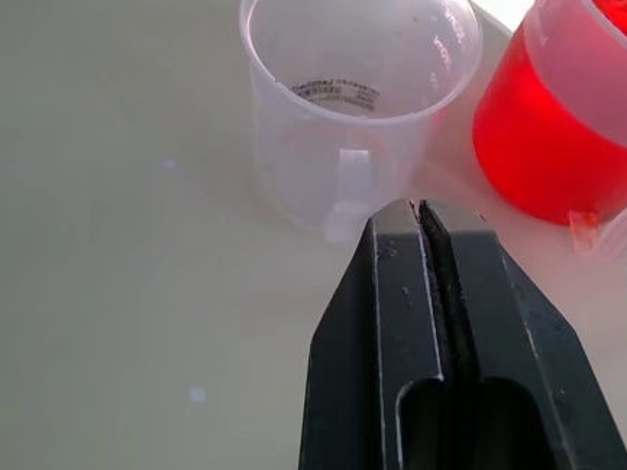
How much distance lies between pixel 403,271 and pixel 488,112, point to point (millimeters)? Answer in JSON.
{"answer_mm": 187}
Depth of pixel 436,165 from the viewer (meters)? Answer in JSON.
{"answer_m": 0.253}
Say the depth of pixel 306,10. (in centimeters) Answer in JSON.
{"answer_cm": 20.0}
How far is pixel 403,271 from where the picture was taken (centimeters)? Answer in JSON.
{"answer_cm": 6.9}
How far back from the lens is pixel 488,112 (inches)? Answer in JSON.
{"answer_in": 9.3}
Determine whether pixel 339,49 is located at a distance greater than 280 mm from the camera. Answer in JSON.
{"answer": false}
